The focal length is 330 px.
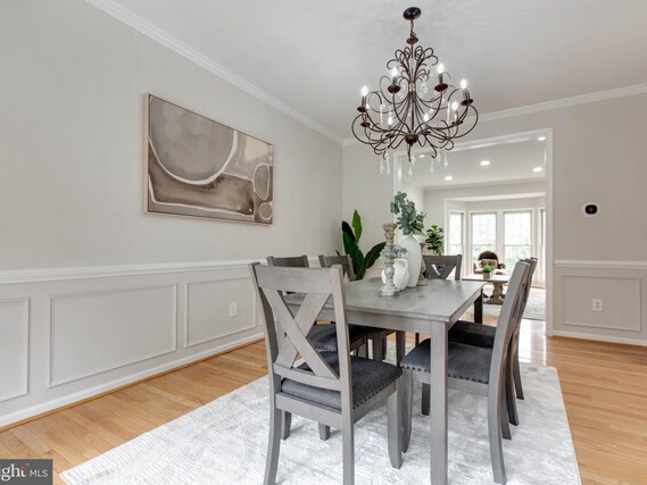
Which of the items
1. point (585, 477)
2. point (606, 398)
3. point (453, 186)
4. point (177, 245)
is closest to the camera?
point (585, 477)

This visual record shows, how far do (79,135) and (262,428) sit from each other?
207 cm

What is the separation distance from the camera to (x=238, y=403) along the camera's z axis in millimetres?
2091

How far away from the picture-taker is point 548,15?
2134 millimetres

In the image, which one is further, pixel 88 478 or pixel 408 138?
pixel 408 138

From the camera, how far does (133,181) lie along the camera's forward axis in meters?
2.41

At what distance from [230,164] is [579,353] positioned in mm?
3638

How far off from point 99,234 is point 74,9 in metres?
1.39

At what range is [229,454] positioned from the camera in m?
1.58

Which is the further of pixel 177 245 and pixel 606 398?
pixel 177 245

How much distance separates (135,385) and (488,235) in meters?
8.97

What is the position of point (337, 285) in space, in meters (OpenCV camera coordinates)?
(0.05, 0.14, 1.09)

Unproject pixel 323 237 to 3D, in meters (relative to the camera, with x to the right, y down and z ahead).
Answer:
(0.01, -0.06, 4.49)

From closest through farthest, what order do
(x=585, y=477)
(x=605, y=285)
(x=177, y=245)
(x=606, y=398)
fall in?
(x=585, y=477), (x=606, y=398), (x=177, y=245), (x=605, y=285)

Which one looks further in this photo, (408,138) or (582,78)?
(582,78)

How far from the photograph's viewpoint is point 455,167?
6.40 meters

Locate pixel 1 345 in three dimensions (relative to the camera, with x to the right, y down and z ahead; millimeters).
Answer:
(-1705, 550, 1837)

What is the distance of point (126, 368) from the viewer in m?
2.37

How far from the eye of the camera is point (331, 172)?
184 inches

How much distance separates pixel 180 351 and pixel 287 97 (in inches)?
105

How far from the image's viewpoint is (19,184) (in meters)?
1.89

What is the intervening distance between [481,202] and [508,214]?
77cm

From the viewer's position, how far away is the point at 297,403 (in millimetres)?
1298
